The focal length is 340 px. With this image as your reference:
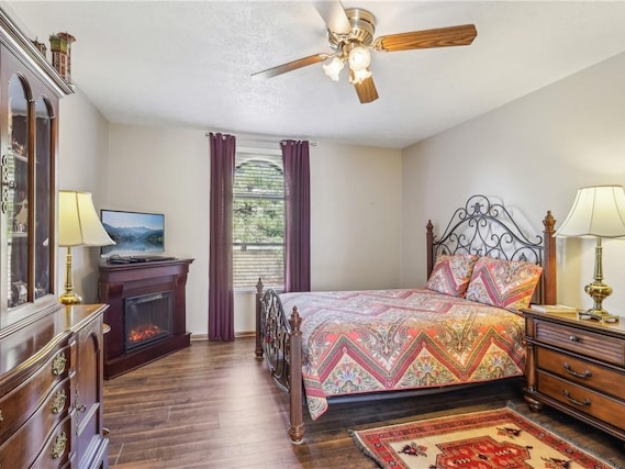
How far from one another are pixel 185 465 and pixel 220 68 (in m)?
2.68

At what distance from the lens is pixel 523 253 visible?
325 centimetres

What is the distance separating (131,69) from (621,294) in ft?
13.2

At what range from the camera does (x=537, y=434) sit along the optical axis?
2254 mm

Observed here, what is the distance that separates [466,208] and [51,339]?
3.91m

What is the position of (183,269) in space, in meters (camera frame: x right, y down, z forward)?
(-1.51, 0.41, 3.92)

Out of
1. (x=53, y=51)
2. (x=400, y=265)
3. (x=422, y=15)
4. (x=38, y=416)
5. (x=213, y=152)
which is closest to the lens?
(x=38, y=416)

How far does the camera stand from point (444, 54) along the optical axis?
96.3 inches

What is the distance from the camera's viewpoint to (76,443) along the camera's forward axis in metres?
1.44

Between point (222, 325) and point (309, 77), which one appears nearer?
point (309, 77)

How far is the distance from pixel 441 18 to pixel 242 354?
3475mm

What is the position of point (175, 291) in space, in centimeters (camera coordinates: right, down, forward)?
(-159, 66, 387)

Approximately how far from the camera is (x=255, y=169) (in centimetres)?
455

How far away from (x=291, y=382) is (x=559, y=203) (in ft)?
8.70

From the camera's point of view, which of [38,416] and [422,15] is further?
[422,15]

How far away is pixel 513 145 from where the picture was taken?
3333 millimetres

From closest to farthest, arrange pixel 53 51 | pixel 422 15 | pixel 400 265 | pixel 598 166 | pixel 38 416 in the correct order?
1. pixel 38 416
2. pixel 53 51
3. pixel 422 15
4. pixel 598 166
5. pixel 400 265

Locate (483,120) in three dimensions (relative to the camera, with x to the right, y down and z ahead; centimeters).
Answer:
(182, -122, 366)

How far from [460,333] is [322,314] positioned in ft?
3.35

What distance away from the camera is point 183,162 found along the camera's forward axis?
4.17 m

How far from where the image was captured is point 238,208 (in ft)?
14.7

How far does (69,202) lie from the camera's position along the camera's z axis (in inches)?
78.7
